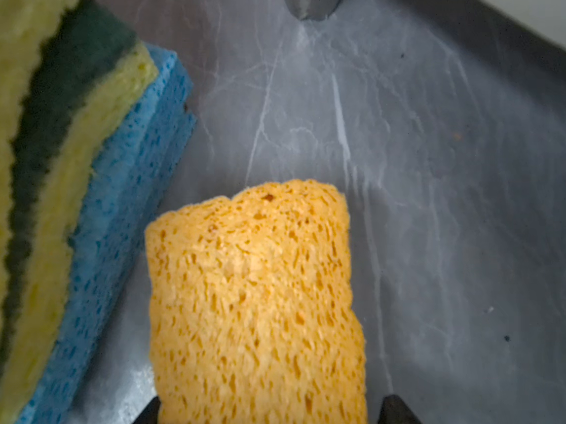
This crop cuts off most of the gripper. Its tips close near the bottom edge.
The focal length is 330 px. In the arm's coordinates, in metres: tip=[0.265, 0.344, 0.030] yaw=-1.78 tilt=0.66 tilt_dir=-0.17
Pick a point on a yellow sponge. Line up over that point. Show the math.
Yellow sponge: pixel (258, 340)
Where the gripper would land: (277, 413)
Offset right in the picture ≈ -0.004 m
Offset up in the picture ≈ 0.021 m
Picture right, in the arm's axes = (cos(yaw), sin(yaw)) = (cos(-1.78), sin(-1.78)) = (-0.208, -0.978)
Picture up, in the arm's axes = (-sin(yaw), cos(yaw)) = (0.978, -0.208)
Move = offset right × picture right + offset up × picture up = -0.004 × (-0.208, -0.978) + 0.021 × (0.978, -0.208) = (0.021, 0.000) m
New position = tip + move = (0.265, 0.344) + (0.021, 0.000) = (0.286, 0.344) m
Distance to move = √(0.021² + 0.000²) = 0.021 m
Lined up before moving (within 0.02 m)? 0.021 ≥ 0.02, so no
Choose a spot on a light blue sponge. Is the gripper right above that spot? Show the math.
Light blue sponge: pixel (139, 156)
Where the gripper would land: (277, 413)
Offset right in the picture ≈ -0.039 m
Offset up in the picture ≈ 0.067 m
Picture right, in the arm's axes = (cos(yaw), sin(yaw)) = (cos(-1.78), sin(-1.78)) = (-0.208, -0.978)
Picture up, in the arm's axes = (-sin(yaw), cos(yaw)) = (0.978, -0.208)
Move = offset right × picture right + offset up × picture up = -0.039 × (-0.208, -0.978) + 0.067 × (0.978, -0.208) = (0.074, 0.024) m
New position = tip + move = (0.265, 0.344) + (0.074, 0.024) = (0.339, 0.368) m
Distance to move = √(0.074² + 0.024²) = 0.078 m
Lined up (within 0.02 m)? 0.078 ≥ 0.02, so no
